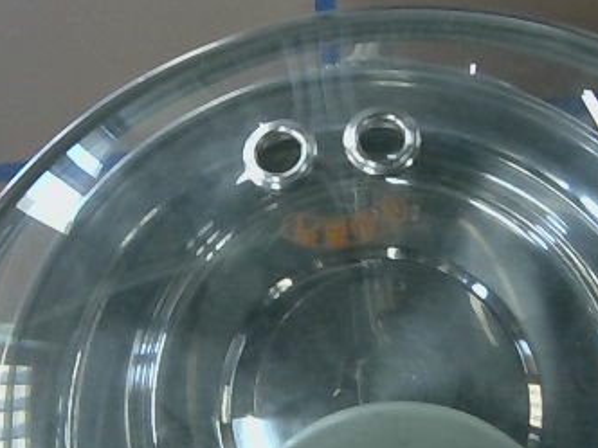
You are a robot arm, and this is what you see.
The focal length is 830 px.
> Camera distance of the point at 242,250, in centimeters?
24.0 cm
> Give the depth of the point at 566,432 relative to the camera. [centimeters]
26.8 cm
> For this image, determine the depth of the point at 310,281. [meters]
0.260 m
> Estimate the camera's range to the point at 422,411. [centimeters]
15.8 cm
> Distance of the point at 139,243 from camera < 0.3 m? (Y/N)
Y
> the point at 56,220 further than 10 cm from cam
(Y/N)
Y
